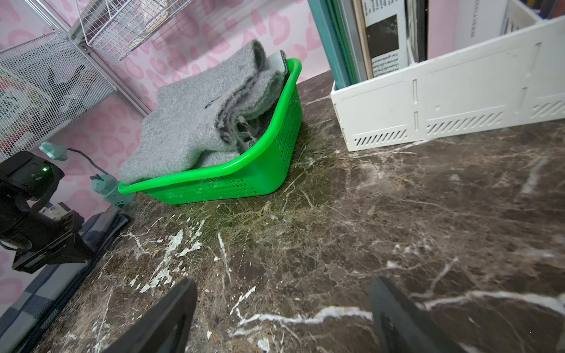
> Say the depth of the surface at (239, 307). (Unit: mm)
about 222 millimeters
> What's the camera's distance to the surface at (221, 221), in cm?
about 33.2 centimeters
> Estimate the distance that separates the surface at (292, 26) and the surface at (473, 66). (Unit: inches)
about 17.0 inches
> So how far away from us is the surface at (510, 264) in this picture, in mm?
about 143 millimeters
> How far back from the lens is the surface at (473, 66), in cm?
about 17.6 centimeters
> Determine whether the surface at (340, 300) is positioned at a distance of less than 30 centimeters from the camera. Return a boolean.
true
